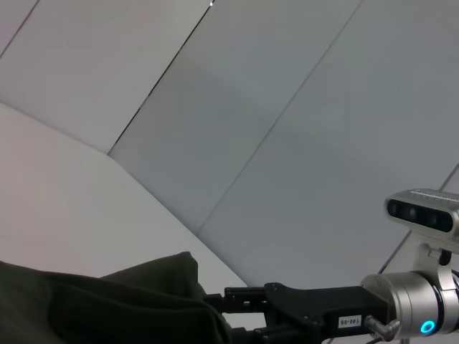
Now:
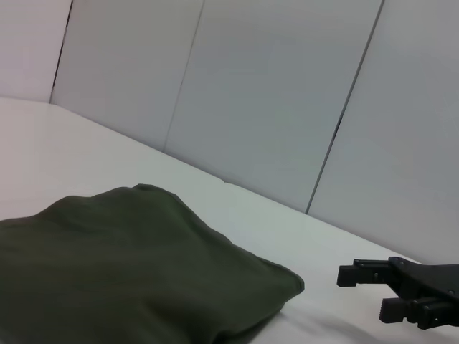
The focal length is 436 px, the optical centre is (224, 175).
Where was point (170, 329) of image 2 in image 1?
out of view
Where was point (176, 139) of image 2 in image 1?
[213, 227]
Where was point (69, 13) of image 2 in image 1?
[156, 84]
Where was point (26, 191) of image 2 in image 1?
[66, 238]
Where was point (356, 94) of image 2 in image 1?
[408, 246]
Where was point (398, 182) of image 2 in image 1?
out of view
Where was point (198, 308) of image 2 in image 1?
out of view
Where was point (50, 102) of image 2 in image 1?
[108, 154]
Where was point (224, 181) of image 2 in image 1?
hidden
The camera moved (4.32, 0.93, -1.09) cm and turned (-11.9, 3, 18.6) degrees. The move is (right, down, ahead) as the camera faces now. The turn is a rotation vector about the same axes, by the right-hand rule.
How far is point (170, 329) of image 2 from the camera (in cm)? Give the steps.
Match in image 1: out of view, so can't triangulate
Estimated depth ≈ 35.4 cm
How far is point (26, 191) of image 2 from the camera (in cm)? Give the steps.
Match in image 1: (66, 238)
Lens distortion: small
With the camera's turn undone = (66, 238) rotated by (11.9, -3, -18.6) degrees = (57, 200)
Disparity in x = 57 − 26 = 31 px
Pixels from centre = 57 − 224 = -167 px
Depth = (focal length × move right − pixels from centre × move ahead) / disparity = (436 × 4.32 − (-167) × (-1.09)) / 31 = (1883.52 − 182.03) / 31 = 1701.49 / 31 = 54.9 cm
